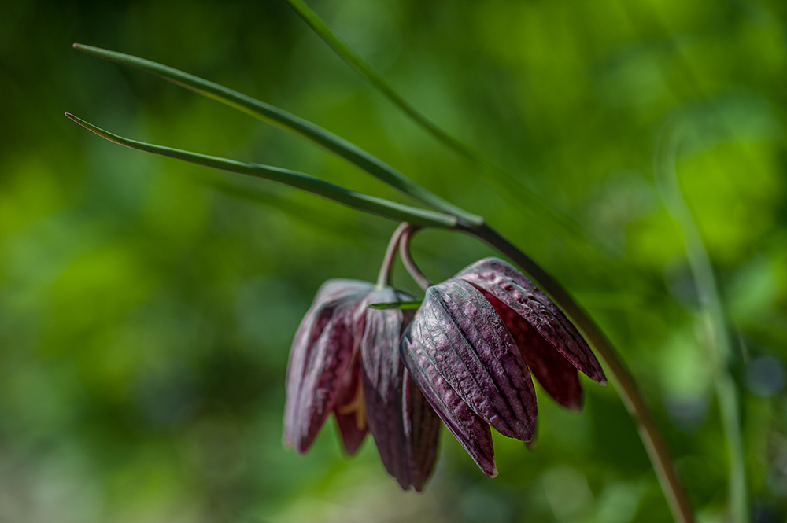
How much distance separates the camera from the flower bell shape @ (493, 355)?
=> 14.7 centimeters
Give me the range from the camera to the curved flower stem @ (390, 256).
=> 16.9 centimeters
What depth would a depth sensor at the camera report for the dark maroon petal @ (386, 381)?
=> 16.1 centimeters
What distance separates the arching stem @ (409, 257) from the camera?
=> 16.4 centimeters
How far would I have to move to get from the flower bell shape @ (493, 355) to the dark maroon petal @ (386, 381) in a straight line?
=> 2.4 centimeters
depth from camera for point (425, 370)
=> 14.9 centimeters
